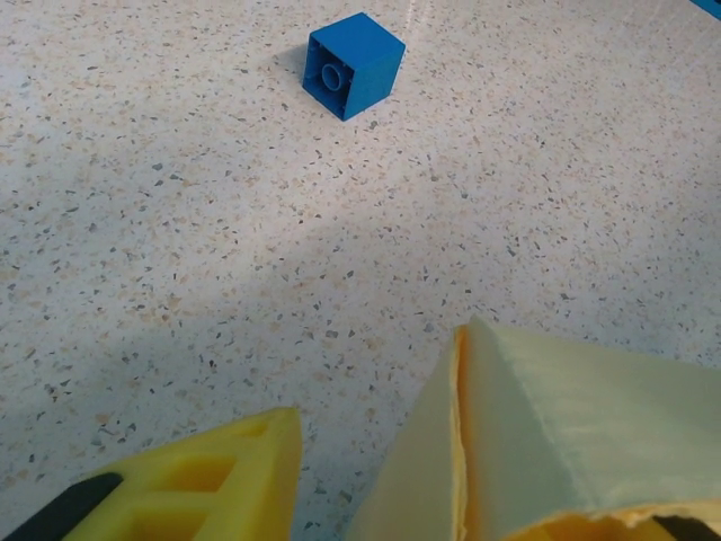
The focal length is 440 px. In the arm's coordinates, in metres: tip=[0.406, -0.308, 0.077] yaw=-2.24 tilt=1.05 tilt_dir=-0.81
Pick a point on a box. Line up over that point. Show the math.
Box: at (563, 428)
Spot straight below the gripper: (324, 471)
Offset right in the image ≈ 0.018 m
Offset up in the image ≈ -0.007 m (measured in the arm's xy plane; from this camera angle, the point appears above the landing spot)
Image right, in the arm's axes = (cos(yaw), sin(yaw)) = (cos(-2.24), sin(-2.24)) = (-0.620, -0.784)
Image up, in the arm's axes = (-sin(yaw), cos(yaw)) = (0.784, -0.620)
Move = offset right × image right + offset up × image up = 0.018 × (-0.620, -0.784) + (-0.007) × (0.784, -0.620) = (-0.017, -0.010) m
Target = tip + move = (0.406, -0.308) + (-0.017, -0.010) = (0.389, -0.318) m
Distance to move = √((-0.017)² + (-0.010)²) = 0.01972 m
Lined up before the move (within 0.02 m)? 0.01972 < 0.02, so yes
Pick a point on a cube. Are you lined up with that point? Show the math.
Cube: at (354, 64)
Spot straight below the gripper: (324, 471)
Offset right in the image ≈ -0.001 m
Offset up in the image ≈ 0.169 m
Image right, in the arm's axes = (cos(yaw), sin(yaw)) = (cos(-2.24), sin(-2.24)) = (-0.620, -0.784)
Image up, in the arm's axes = (-sin(yaw), cos(yaw)) = (0.784, -0.620)
Move = offset right × image right + offset up × image up = -0.001 × (-0.620, -0.784) + 0.169 × (0.784, -0.620) = (0.133, -0.104) m
Target = tip + move = (0.406, -0.308) + (0.133, -0.104) = (0.539, -0.412) m
Distance to move = √(0.133² + (-0.104)²) = 0.169 m
Lined up (within 0.02 m)? 0.169 ≥ 0.02, so no
